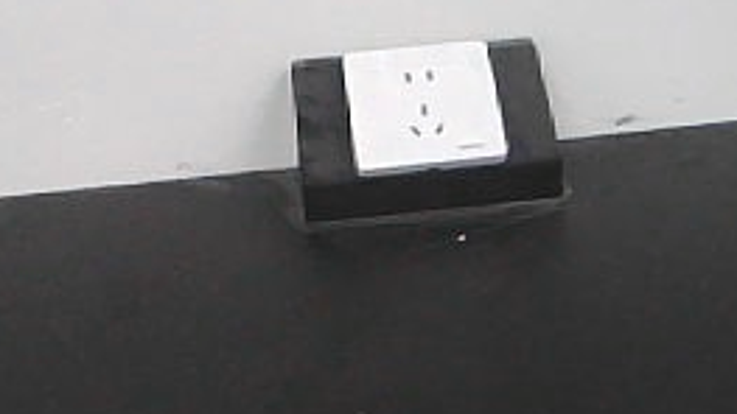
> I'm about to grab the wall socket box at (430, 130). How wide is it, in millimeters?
about 143 millimeters
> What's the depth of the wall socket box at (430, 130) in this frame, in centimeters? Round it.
about 77 centimeters
